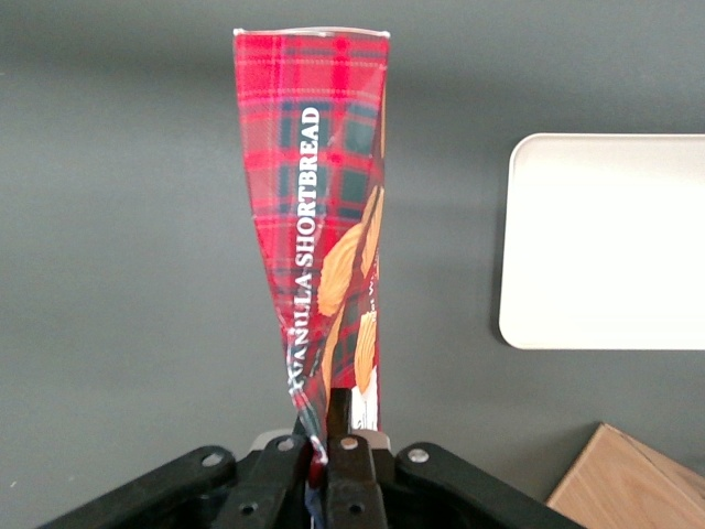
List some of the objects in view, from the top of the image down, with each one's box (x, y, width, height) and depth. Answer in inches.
white rectangular tray: [499, 134, 206, 215], 20.6 in
wooden block: [547, 424, 158, 105], 20.1 in

